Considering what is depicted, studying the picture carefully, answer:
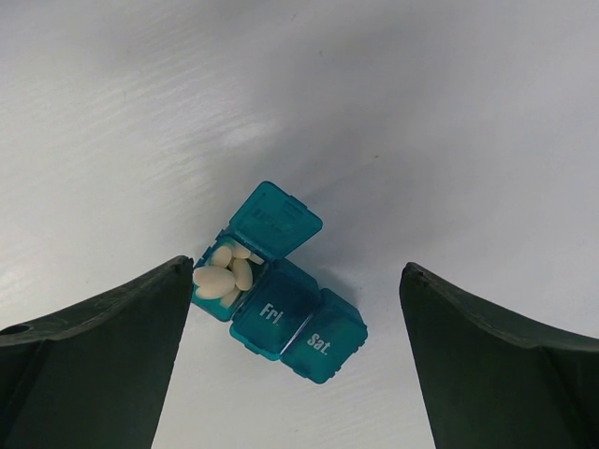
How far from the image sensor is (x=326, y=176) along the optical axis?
176 millimetres

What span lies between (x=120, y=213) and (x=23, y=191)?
4.6 centimetres

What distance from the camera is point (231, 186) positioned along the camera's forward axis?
0.176 m

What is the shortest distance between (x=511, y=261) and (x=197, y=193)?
0.165 meters

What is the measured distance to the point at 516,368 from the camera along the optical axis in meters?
0.068

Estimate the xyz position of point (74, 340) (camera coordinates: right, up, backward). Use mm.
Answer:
(-46, -24, -74)

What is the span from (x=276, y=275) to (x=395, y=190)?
0.232 ft

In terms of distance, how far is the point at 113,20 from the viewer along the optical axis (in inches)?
6.10

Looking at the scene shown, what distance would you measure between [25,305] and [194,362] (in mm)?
92

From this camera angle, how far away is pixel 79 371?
7.5cm

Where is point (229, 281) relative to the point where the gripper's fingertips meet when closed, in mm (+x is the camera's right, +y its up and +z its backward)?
(-30, -8, -19)

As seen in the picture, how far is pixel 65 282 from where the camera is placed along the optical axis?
186mm

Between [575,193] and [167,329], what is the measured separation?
200 millimetres

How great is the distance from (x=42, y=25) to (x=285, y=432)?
24.0 centimetres

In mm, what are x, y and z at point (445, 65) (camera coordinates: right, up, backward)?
(66, 72, -165)

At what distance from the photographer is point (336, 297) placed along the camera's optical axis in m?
0.185

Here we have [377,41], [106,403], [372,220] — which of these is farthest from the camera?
[372,220]

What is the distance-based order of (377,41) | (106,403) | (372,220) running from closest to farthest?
(106,403) → (377,41) → (372,220)

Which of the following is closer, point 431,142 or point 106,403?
point 106,403

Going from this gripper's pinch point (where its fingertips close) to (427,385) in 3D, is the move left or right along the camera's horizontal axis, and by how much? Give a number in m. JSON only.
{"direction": "right", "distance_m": 0.043}

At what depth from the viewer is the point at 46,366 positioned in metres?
0.065

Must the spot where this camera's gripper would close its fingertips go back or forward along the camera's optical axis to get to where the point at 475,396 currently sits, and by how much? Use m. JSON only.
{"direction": "back", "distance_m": 0.065}

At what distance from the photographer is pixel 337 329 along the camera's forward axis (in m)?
0.173

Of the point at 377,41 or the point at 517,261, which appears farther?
the point at 517,261

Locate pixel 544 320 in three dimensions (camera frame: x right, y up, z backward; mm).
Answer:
(136, -54, -202)

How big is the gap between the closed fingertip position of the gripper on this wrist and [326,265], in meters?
0.042
